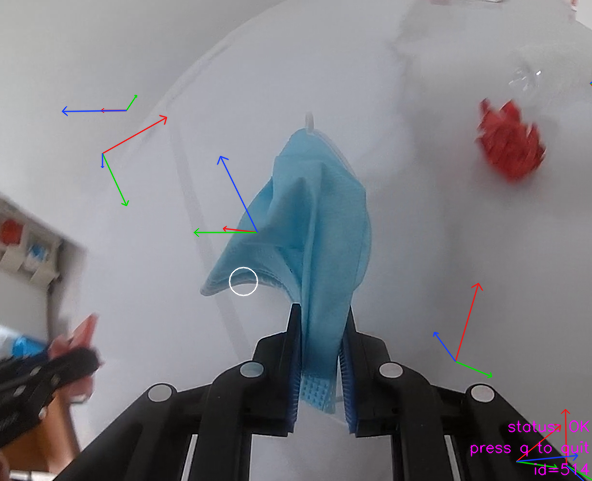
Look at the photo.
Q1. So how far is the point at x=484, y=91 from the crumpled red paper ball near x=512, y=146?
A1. 12.4 cm.

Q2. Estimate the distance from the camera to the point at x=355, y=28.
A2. 37.3 cm.

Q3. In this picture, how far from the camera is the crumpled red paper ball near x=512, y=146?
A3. 17.1 cm.

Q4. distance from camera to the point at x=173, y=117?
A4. 42.1 cm.

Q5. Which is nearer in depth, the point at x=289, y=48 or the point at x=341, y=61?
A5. The point at x=341, y=61.

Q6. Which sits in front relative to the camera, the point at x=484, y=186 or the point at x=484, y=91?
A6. The point at x=484, y=186.

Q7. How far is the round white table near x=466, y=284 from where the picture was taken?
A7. 18.4 cm.

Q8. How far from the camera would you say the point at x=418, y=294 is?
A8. 19.5 cm.

